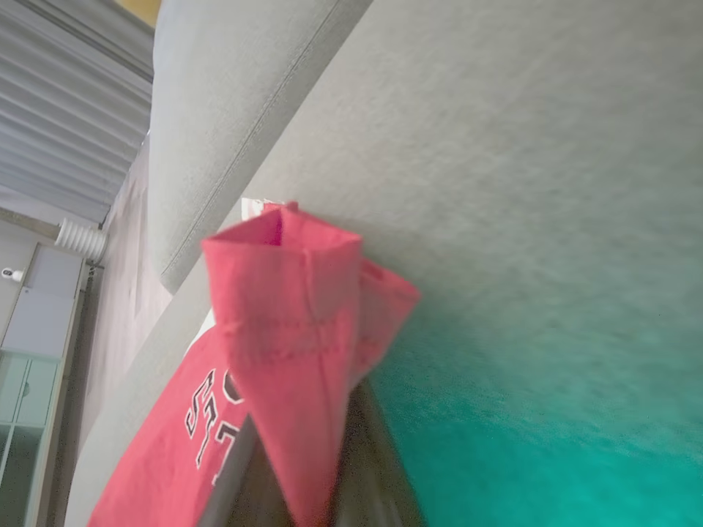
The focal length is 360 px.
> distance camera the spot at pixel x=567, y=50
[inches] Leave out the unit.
4.4
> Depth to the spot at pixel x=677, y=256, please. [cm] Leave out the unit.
7.9
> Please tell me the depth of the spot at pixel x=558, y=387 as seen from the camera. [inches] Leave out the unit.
3.3
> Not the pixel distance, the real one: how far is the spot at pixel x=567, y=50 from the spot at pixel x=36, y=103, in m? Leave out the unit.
4.019
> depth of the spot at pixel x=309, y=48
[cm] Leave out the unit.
39.2
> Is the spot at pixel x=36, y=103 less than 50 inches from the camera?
no
